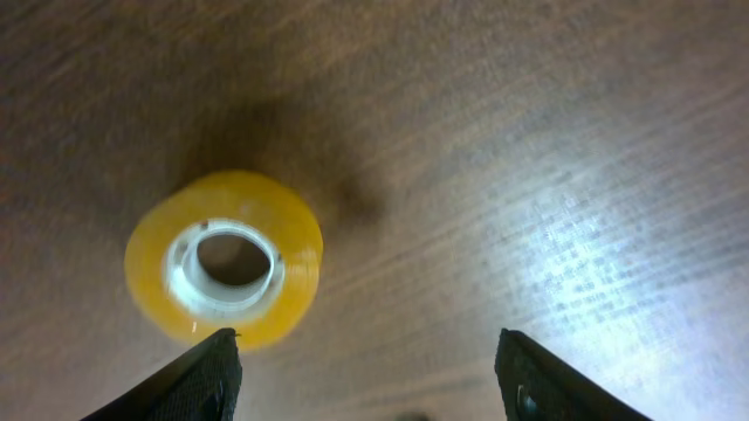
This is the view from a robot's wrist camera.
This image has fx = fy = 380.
### the yellow tape roll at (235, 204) less than 2.3 centimetres from the end effector fingertips
Return JSON.
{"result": false}

